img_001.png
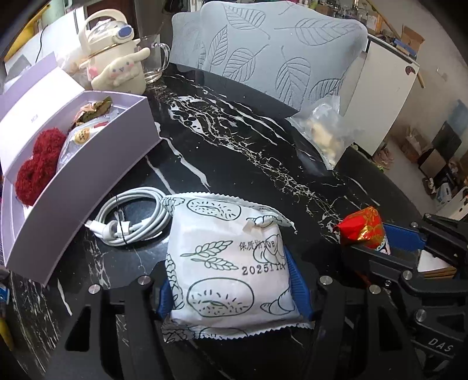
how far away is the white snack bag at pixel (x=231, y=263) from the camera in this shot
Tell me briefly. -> Roughly 2.9 inches.
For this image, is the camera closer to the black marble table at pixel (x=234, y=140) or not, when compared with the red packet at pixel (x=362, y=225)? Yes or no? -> no
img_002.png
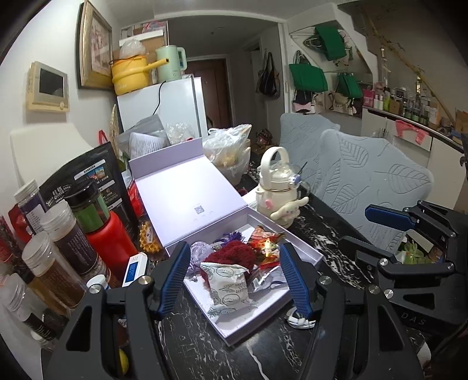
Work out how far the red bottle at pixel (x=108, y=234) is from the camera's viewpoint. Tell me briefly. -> I'd estimate 10.1 inches.
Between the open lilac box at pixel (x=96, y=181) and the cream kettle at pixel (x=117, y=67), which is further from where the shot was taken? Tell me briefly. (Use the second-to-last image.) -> It would be the cream kettle.
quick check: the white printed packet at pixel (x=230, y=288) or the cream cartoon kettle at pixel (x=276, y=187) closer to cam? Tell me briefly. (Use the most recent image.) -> Going with the white printed packet.
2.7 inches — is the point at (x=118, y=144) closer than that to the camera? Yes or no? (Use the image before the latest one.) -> no
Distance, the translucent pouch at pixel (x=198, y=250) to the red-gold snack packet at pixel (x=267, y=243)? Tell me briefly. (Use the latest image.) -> My estimate is 5.7 inches.
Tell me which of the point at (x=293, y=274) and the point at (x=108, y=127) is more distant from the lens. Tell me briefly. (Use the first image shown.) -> The point at (x=108, y=127) is further.
